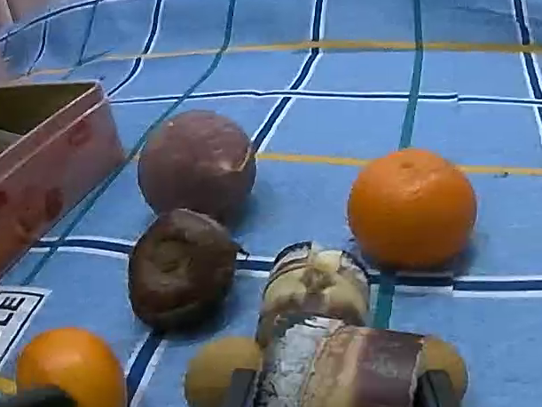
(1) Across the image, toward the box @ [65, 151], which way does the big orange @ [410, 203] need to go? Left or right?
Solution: left
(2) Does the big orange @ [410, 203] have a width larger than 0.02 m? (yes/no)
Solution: yes
